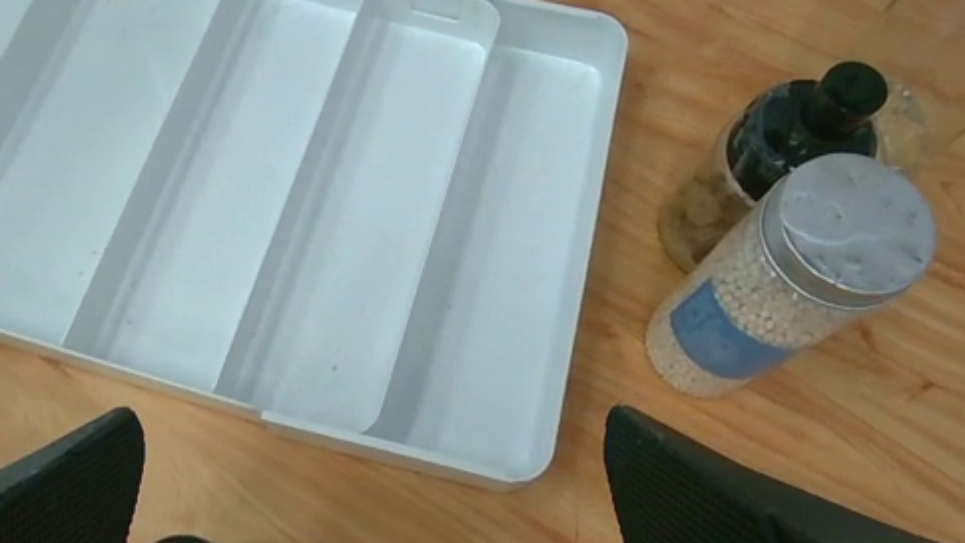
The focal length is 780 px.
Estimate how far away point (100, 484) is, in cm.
12.8
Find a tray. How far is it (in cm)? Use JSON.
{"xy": [284, 188], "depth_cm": 44.0}
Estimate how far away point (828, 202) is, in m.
0.28
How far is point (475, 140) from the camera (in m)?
0.45
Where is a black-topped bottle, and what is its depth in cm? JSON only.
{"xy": [798, 122], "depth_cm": 32.4}
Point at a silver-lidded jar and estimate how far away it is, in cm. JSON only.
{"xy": [838, 238], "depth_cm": 27.1}
